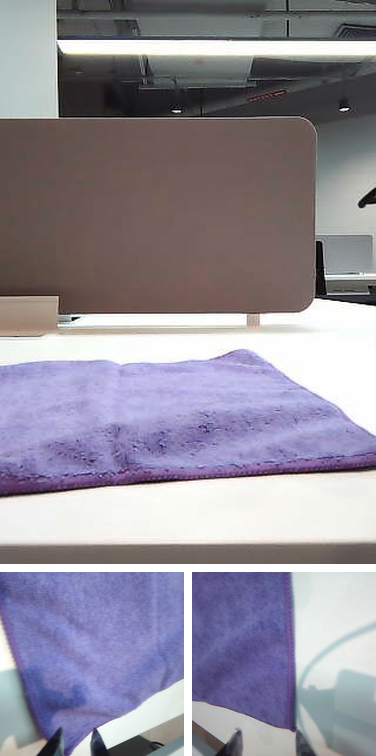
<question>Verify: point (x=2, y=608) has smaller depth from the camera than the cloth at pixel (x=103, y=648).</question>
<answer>Yes</answer>
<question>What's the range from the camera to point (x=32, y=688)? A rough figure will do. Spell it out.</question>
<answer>Thirteen centimetres</answer>
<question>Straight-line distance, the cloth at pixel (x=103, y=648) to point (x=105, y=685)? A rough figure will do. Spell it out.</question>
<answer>Four centimetres</answer>
